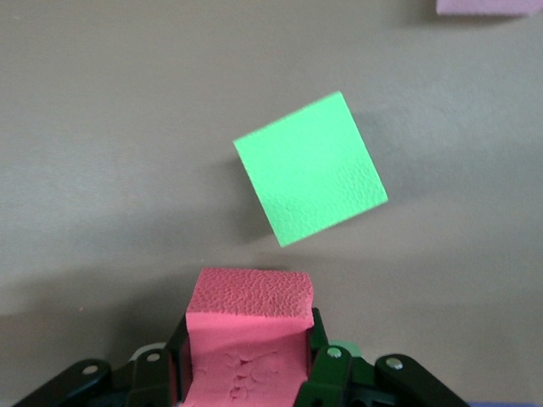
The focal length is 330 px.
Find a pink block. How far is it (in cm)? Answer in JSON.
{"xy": [249, 317], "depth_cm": 13.0}
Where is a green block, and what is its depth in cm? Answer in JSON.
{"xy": [308, 164], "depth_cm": 16.7}
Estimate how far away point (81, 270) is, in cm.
24.2
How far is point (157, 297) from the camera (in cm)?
23.9
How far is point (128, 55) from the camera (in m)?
0.228
